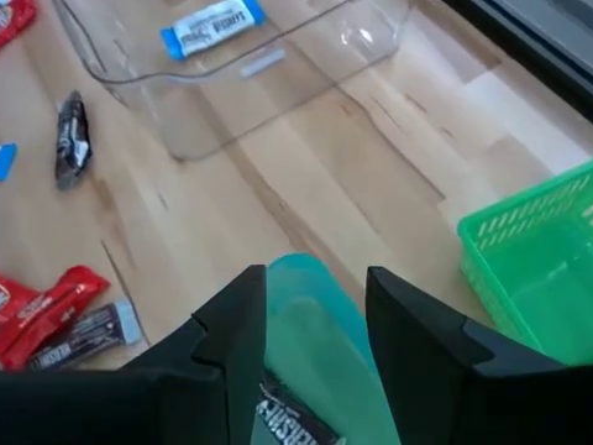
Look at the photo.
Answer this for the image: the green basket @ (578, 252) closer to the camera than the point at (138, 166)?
yes
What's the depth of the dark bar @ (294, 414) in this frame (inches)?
9 in
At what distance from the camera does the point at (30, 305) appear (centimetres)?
26 cm
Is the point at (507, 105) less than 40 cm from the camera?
yes
